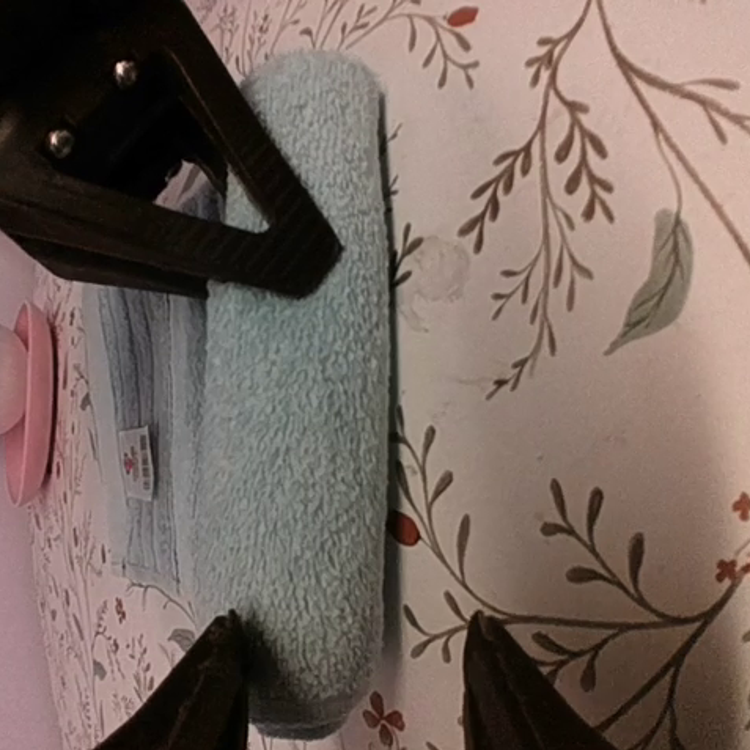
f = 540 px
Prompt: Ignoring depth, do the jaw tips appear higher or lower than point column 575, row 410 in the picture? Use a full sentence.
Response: In the picture, the jaw tips appear lower than point column 575, row 410.

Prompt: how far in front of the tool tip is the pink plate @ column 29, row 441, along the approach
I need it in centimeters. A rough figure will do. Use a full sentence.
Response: Projected onto the approach axis, the distance from the fingertips to the pink plate @ column 29, row 441 comes to 25 centimeters.

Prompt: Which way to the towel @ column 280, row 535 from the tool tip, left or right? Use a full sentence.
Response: To grasp the towel @ column 280, row 535, the jaws have to slide left.

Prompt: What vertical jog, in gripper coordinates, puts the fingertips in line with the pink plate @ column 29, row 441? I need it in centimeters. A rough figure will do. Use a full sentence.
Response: The gripper's vertical error to the pink plate @ column 29, row 441, expressed in its own frame, is 13 centimeters down.

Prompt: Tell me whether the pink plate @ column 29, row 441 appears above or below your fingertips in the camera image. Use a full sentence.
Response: The pink plate @ column 29, row 441 appears above the fingertips in the camera image.

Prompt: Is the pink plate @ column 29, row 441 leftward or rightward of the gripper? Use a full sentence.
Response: With the gripper as reference, the pink plate @ column 29, row 441 sits to the left.

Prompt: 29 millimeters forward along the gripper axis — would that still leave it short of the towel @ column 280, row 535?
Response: no

